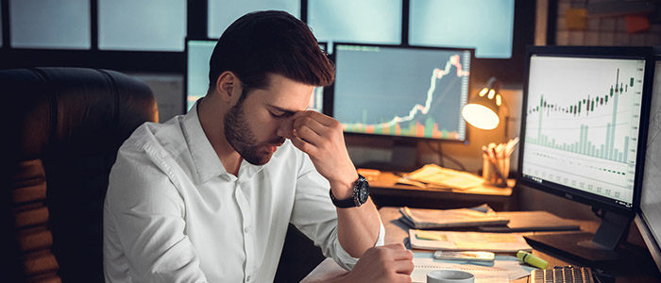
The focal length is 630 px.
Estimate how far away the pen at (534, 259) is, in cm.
135.5
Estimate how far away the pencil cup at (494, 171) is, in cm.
232.2
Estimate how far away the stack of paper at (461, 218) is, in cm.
170.9
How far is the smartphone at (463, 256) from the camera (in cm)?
138.6
